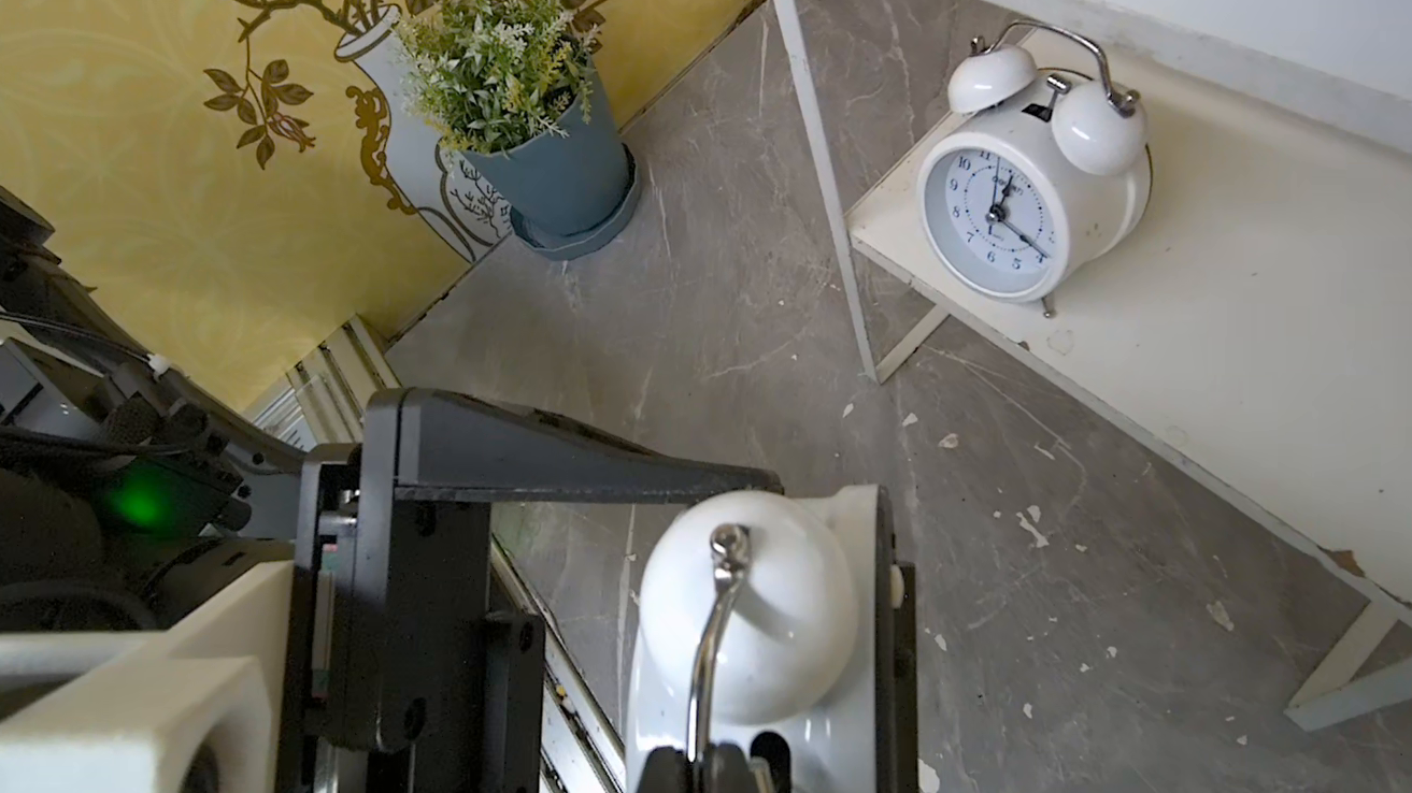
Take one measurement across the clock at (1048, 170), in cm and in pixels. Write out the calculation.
Real size ~ 8.3 cm
Opposite edges: (945, 134), (1145, 204)
Size in pixels = sqrt((1145 - 945)**2 + (204 - 134)**2) = 212 px
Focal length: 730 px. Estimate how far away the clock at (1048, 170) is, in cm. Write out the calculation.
Depth = focal length * real size / size in pixels = 730 * 8.3 / 212 = 28.6 cm
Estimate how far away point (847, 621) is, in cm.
11.2
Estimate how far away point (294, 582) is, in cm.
14.9
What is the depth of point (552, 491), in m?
0.158
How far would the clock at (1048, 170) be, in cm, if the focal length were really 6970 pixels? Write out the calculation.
Depth = focal length * real size / size in pixels = 6970 * 8.3 / 212 = 272.9 cm
